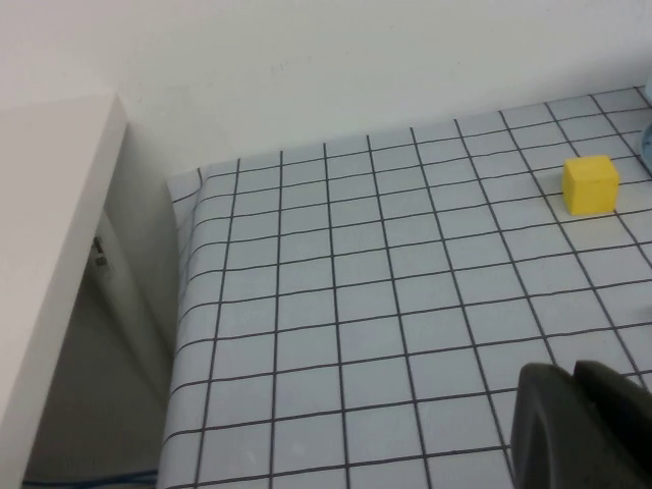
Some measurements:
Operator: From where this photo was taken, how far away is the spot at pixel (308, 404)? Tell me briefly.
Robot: Around 43.7 centimeters.
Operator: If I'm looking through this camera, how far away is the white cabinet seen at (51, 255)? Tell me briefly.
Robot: Around 45.5 centimeters.
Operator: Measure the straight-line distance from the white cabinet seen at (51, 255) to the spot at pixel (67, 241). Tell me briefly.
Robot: Somewhere around 2.0 centimeters.
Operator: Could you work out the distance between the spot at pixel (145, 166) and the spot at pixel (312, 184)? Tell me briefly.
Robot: Around 20.8 centimeters.
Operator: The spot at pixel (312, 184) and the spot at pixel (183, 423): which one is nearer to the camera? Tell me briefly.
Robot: It looks like the spot at pixel (183, 423) is nearer.
